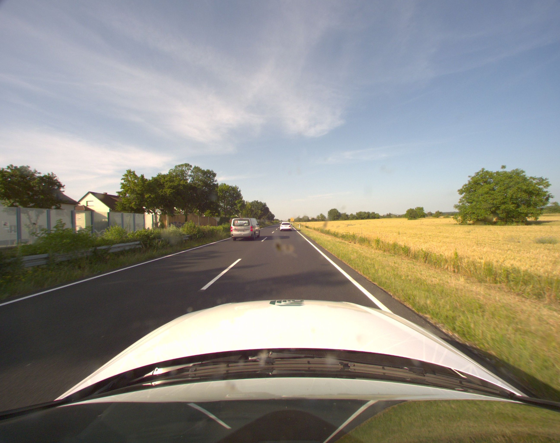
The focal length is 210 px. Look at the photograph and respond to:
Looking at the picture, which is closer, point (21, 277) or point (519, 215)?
point (21, 277)

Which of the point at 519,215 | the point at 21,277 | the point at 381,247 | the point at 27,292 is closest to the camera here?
the point at 27,292

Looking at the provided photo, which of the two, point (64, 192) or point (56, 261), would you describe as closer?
point (56, 261)

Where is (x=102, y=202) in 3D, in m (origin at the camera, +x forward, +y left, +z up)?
(48.57, 41.95, 4.09)

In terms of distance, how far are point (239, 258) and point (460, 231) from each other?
2556cm

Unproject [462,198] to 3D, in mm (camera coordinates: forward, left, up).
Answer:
(40732, -34609, 4122)

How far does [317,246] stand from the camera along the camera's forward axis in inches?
509

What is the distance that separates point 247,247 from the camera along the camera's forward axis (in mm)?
12650

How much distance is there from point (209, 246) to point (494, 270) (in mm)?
13945

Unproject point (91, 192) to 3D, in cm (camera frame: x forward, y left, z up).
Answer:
(4876, 4486, 630)

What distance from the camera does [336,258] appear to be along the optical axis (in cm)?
844

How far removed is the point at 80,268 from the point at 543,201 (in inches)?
2163

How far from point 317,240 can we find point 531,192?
39.2 m

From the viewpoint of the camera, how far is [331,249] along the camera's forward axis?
1052 cm

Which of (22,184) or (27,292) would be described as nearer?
(27,292)

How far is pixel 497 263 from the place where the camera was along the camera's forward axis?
7.21 m

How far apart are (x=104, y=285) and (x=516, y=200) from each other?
1951 inches

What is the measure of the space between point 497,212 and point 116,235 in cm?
5060

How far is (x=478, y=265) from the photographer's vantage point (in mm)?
7981

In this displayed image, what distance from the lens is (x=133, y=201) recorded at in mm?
31203

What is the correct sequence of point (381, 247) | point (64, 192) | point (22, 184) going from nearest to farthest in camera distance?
1. point (381, 247)
2. point (22, 184)
3. point (64, 192)

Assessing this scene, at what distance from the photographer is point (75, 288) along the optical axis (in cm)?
510

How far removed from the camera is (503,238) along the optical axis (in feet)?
53.8
